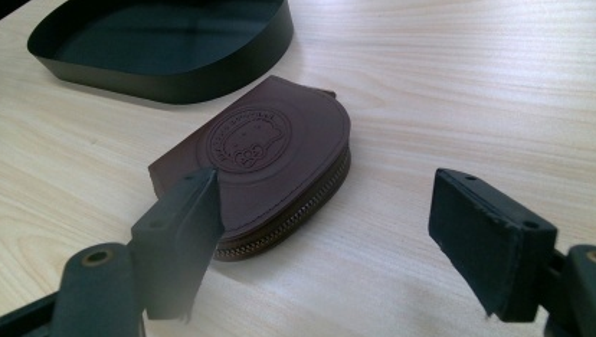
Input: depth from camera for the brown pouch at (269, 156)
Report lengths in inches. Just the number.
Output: 6.3
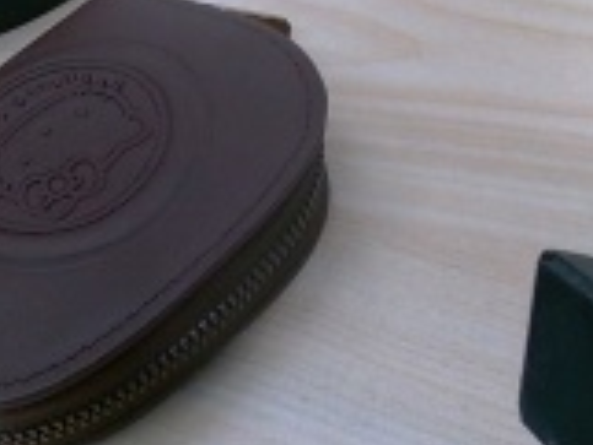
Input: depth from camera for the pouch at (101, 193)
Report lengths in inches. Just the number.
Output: 6.0
